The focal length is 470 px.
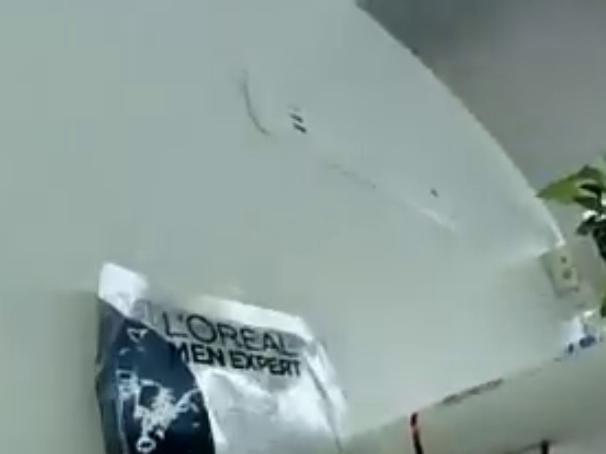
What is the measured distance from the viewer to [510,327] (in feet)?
1.52

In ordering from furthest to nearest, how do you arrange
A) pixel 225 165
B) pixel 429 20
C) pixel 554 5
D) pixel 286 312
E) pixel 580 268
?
1. pixel 429 20
2. pixel 554 5
3. pixel 580 268
4. pixel 225 165
5. pixel 286 312

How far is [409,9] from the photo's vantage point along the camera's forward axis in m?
3.02

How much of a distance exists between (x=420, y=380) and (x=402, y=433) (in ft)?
0.32

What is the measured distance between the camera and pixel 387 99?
0.56 m

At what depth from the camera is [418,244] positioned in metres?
0.37

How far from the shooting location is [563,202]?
36.89 inches

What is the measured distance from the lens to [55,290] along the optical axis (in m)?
0.13

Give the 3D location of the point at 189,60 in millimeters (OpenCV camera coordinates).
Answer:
(-67, -108, 275)

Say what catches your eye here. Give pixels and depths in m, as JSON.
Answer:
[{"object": "white tubes", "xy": [539, 426], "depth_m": 0.139}]

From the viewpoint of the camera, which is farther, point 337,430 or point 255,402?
point 337,430

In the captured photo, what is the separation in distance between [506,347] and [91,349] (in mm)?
406

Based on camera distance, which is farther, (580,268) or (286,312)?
(580,268)

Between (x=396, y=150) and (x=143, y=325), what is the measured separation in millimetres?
367

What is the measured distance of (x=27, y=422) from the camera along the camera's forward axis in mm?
104

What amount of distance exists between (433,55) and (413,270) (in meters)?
2.90

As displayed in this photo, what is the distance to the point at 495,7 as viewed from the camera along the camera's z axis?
2598mm

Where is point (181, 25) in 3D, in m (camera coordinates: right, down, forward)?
(-0.078, -0.145, 0.297)
